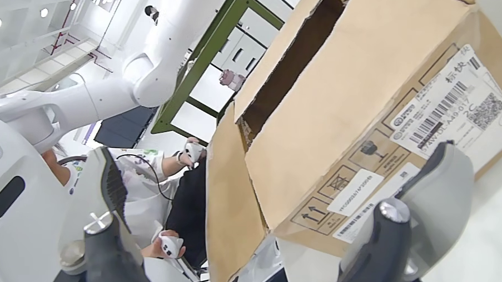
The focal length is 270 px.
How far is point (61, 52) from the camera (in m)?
5.65
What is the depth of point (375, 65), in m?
0.21
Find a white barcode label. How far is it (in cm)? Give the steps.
Location: (463, 107)
Edges: (424, 156), (496, 84)
Size in pixels = √((496 - 424)² + (156 - 84)²) = 102 px
Real size ≈ 7.7 cm
Distance from the camera = focal length · real size / size in pixels = 270 · 7.7 / 102 = 20.4 cm
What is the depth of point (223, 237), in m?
0.31
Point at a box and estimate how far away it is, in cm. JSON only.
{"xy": [387, 63], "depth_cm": 20.0}
